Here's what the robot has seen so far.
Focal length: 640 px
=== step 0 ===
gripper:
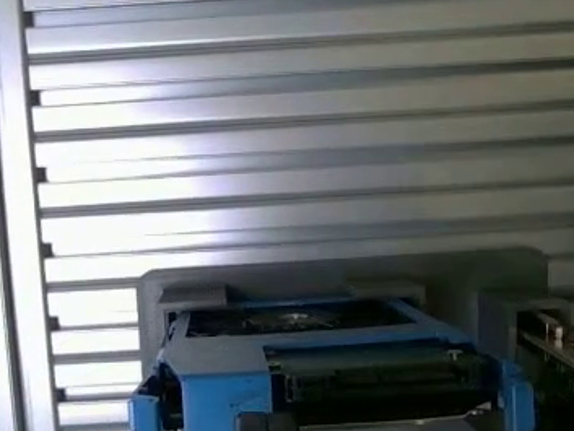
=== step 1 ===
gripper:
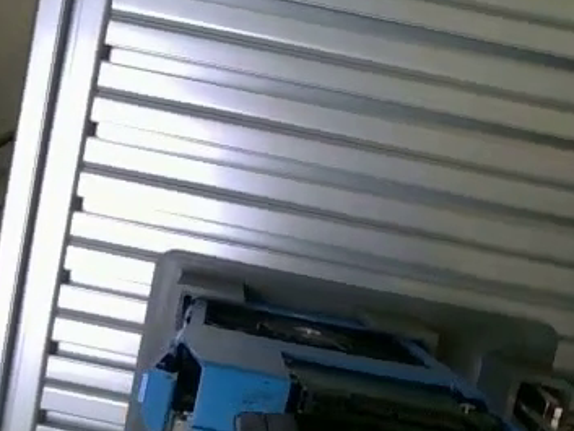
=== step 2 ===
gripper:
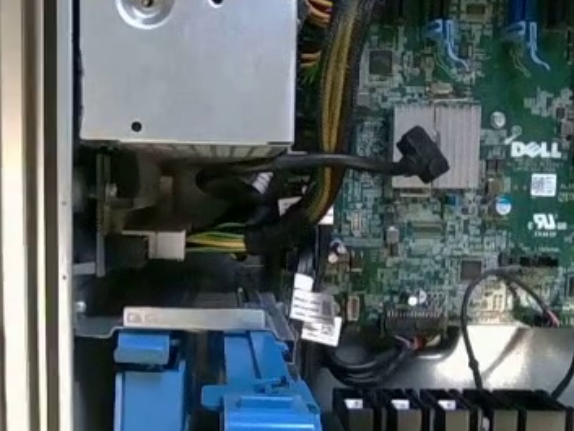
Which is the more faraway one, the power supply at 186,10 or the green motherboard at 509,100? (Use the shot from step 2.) The green motherboard.
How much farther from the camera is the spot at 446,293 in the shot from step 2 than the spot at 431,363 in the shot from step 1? 9.4 cm.
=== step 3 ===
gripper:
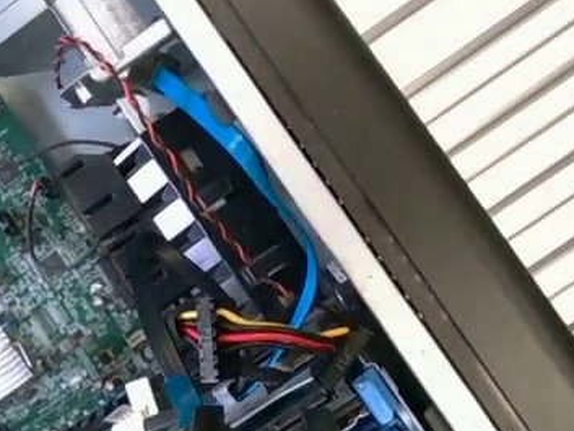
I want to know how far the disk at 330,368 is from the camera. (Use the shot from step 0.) 19.5 cm.
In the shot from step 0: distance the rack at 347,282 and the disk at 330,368 13.9 cm.
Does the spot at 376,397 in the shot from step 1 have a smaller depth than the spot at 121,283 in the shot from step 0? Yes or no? Yes.
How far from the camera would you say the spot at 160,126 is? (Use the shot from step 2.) 18.5 cm.
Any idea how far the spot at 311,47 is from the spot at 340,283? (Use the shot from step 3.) 8.2 cm.
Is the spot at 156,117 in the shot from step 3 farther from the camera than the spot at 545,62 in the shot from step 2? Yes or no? No.
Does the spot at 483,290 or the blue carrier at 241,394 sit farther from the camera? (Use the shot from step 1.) The spot at 483,290.
